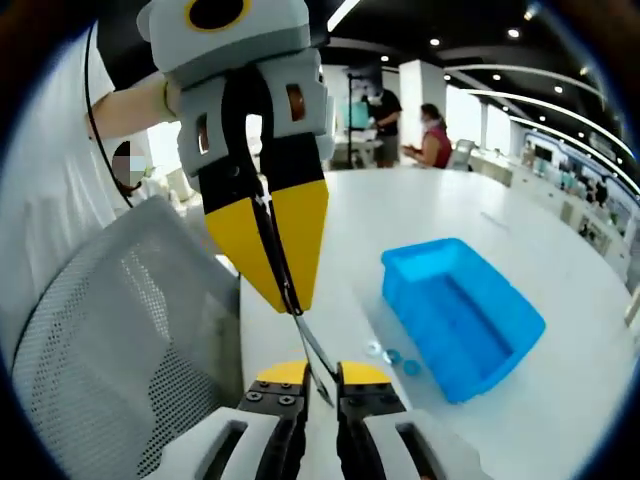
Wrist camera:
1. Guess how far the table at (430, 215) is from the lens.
41 centimetres.
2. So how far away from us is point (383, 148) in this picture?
212 centimetres.
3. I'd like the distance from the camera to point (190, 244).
22 centimetres.
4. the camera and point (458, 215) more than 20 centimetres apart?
Yes.
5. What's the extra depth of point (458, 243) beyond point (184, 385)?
10 centimetres.
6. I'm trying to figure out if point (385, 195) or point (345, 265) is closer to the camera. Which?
Point (345, 265).
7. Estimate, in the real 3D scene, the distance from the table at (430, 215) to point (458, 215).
8 centimetres.
